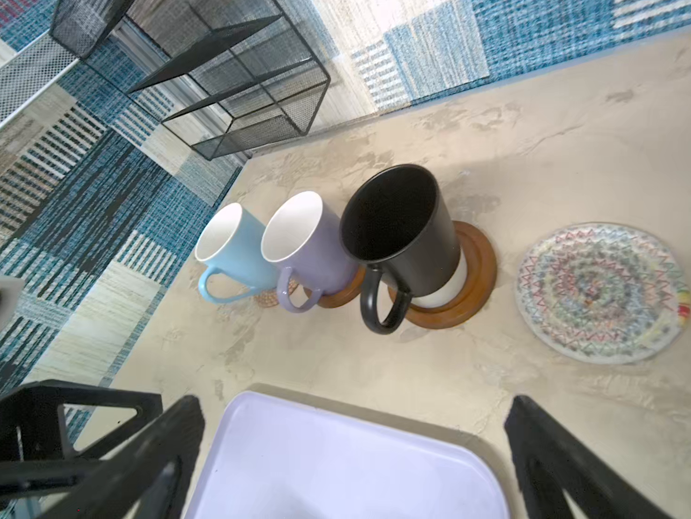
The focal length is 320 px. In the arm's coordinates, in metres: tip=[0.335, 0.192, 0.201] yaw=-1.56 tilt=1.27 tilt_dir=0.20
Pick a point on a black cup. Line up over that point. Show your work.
Black cup: at (395, 198)
Going straight down, the gripper lands at: (496, 486)
Gap right in the image ≈ -0.011 m
Gap up in the image ≈ 0.194 m
Image right, in the arm's axes = (cos(yaw), sin(yaw)) = (cos(-1.56), sin(-1.56)) = (0.011, -1.000)
Image up, in the arm's axes = (-sin(yaw), cos(yaw)) = (1.000, 0.011)
Move = gap right · image right + gap up · image up = -0.011 · (0.011, -1.000) + 0.194 · (1.000, 0.011) = (0.194, 0.013) m
Target = tip + move = (0.335, 0.192) + (0.194, 0.013) = (0.529, 0.205) m
Distance to move = √(0.194² + 0.013²) = 0.194 m
Lined up to begin with (within 0.02 m)? 0.194 ≥ 0.02, so no
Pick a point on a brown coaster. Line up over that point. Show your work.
Brown coaster: at (445, 316)
Going straight down, the gripper lands at: (496, 486)
Gap right in the image ≈ -0.008 m
Gap up in the image ≈ 0.116 m
Image right, in the arm's axes = (cos(yaw), sin(yaw)) = (cos(-1.56), sin(-1.56)) = (0.011, -1.000)
Image up, in the arm's axes = (-sin(yaw), cos(yaw)) = (1.000, 0.011)
Move = gap right · image right + gap up · image up = -0.008 · (0.011, -1.000) + 0.116 · (1.000, 0.011) = (0.116, 0.009) m
Target = tip + move = (0.335, 0.192) + (0.116, 0.009) = (0.451, 0.201) m
Distance to move = √(0.116² + 0.009²) = 0.116 m
Lined up to begin with (within 0.02 m)? 0.116 ≥ 0.02, so no
